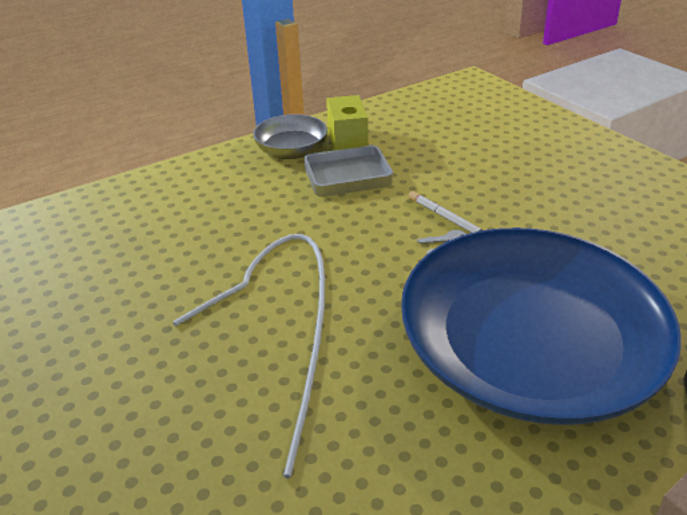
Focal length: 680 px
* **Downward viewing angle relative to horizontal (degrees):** 38
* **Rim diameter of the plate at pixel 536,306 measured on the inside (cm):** 22
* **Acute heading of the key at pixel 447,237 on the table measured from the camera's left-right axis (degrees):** 6
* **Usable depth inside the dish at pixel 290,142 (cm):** 2
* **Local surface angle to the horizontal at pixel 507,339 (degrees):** 0
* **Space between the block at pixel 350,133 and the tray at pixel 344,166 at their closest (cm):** 1
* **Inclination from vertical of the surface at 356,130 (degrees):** 0
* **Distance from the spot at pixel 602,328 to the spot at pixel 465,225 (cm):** 18
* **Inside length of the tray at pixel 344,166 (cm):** 9
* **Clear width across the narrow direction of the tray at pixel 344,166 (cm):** 7
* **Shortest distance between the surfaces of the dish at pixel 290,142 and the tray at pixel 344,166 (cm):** 1
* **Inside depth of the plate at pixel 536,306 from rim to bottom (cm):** 3
